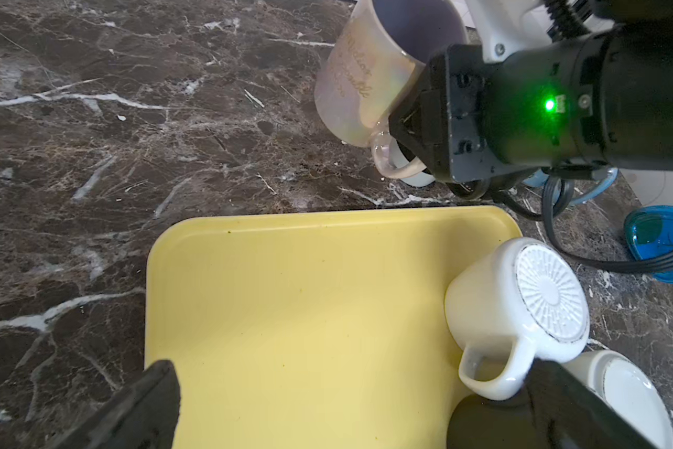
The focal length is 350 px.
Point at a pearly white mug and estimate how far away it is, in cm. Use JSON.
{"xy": [514, 303], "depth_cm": 25.8}
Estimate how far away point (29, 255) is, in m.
0.23
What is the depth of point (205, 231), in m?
0.28
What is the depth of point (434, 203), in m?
0.40
